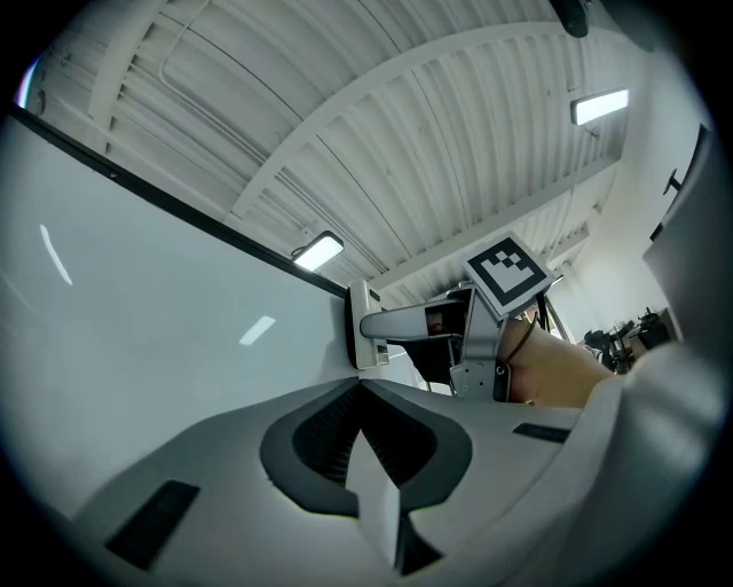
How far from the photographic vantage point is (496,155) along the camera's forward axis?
1.096 m

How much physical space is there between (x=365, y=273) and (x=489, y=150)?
74.60 inches

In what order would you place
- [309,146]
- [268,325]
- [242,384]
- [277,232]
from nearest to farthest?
[242,384] → [268,325] → [309,146] → [277,232]

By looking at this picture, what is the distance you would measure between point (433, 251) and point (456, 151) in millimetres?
1124

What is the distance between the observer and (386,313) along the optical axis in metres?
0.192

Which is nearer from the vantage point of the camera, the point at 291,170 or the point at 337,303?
the point at 337,303

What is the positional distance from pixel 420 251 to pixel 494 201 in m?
1.035

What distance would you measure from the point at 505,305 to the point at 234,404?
23.4cm

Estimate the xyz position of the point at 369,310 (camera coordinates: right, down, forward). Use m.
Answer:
(0.009, 0.030, 0.221)

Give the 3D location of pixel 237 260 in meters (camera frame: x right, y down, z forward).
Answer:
(-0.129, -0.027, 0.156)

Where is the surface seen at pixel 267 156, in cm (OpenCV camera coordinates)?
(-67.6, -93.1, 96.9)

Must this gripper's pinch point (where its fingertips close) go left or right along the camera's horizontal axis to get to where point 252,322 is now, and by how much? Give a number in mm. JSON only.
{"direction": "left", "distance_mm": 110}

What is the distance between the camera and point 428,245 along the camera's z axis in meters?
2.008

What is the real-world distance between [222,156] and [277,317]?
1505 millimetres

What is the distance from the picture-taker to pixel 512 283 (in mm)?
121

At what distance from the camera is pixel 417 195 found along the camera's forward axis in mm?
1427

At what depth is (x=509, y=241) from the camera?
0.138 metres

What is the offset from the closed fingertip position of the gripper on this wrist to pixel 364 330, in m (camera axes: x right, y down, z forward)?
(-0.005, -0.001, 0.095)

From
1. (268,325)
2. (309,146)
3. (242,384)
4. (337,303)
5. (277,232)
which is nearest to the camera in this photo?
(242,384)

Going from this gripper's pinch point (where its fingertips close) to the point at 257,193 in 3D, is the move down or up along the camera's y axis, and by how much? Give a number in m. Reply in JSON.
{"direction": "up", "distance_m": 0.701}

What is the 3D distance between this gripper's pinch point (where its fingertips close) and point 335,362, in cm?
10.6

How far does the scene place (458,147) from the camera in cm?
106.2

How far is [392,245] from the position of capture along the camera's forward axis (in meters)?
1.920

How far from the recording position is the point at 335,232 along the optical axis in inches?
64.74

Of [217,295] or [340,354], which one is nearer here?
[217,295]

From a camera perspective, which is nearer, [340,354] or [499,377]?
[499,377]
